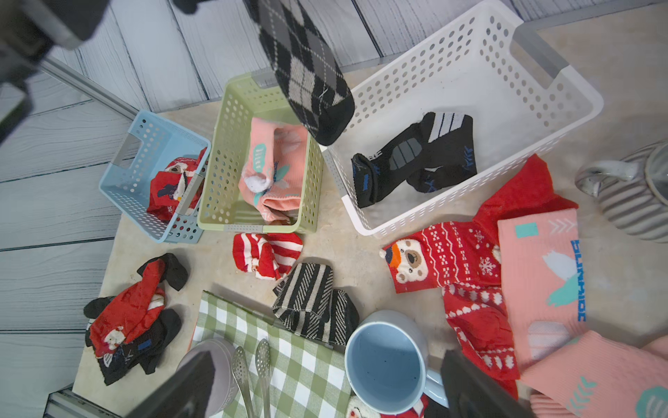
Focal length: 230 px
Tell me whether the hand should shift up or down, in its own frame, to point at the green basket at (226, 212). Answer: down
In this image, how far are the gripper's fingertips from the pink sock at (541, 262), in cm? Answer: about 30.2 cm
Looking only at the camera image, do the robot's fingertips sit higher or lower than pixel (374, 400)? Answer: higher
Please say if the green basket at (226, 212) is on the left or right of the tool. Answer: left
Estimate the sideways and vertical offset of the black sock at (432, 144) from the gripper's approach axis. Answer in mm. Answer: 151 mm to the right, 29 mm up
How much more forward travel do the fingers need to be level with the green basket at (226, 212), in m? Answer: about 0.363 m
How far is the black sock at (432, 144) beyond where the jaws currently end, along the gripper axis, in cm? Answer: about 30.0 cm
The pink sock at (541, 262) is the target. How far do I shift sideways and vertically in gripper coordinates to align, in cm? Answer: 24.4 cm to the right, 7.1 cm down
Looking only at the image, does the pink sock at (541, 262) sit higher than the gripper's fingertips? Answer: yes
